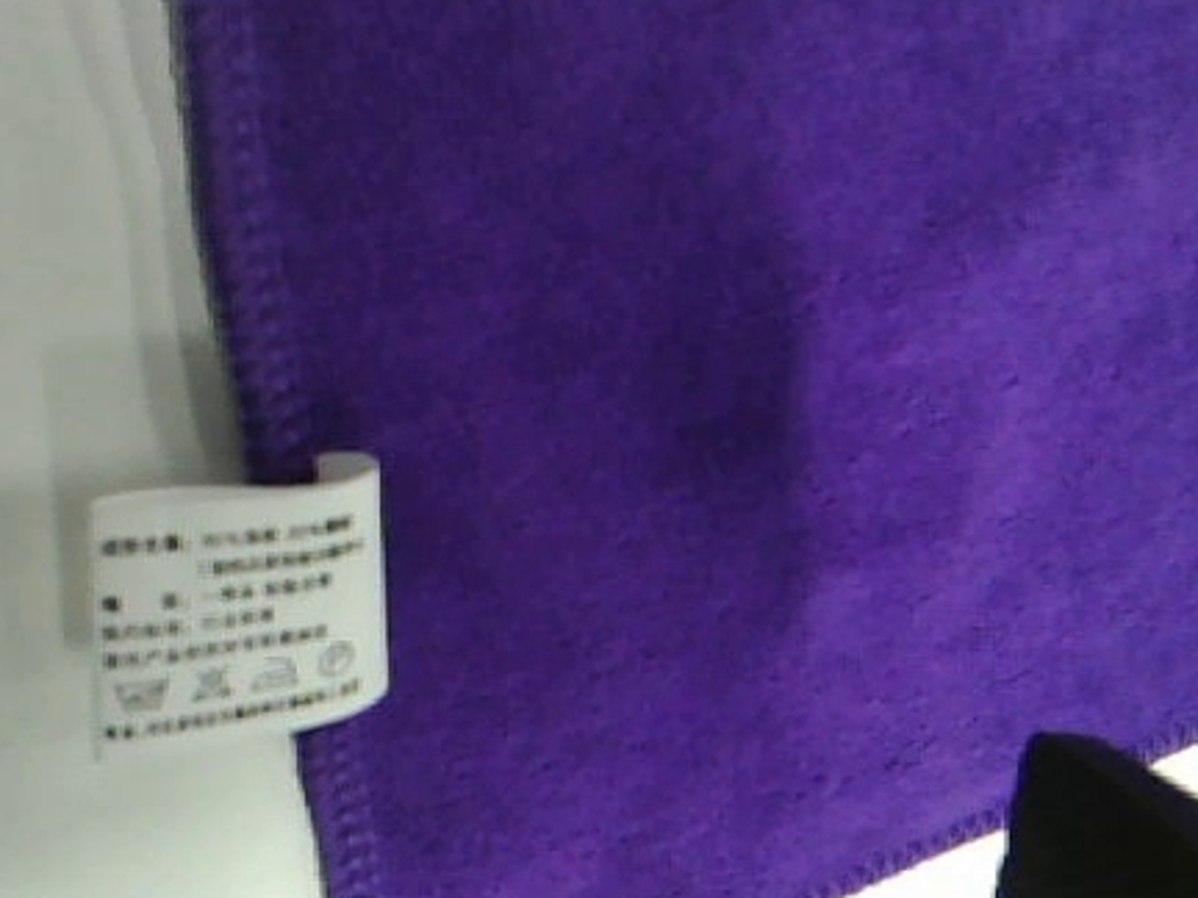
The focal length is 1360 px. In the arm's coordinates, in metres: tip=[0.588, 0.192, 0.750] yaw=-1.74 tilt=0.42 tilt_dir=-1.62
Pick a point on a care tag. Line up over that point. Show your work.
Care tag: at (237, 608)
Where the gripper would land: (367, 727)
Gap right in the picture ≈ -0.017 m
Gap up in the picture ≈ 0.019 m
Picture right, in the arm's axes = (cos(yaw), sin(yaw)) = (cos(-1.74), sin(-1.74)) = (-0.168, -0.986)
Picture up, in the arm's axes = (-sin(yaw), cos(yaw)) = (0.986, -0.168)
Move = gap right * picture right + gap up * picture up = -0.017 * (-0.168, -0.986) + 0.019 * (0.986, -0.168) = (0.022, 0.014) m
New position = tip + move = (0.588, 0.192) + (0.022, 0.014) = (0.610, 0.206) m
Length of the move = sqrt(0.022^2 + 0.014^2) = 0.026 m
Lined up already (within 0.02 m)? 0.026 >= 0.02, so no
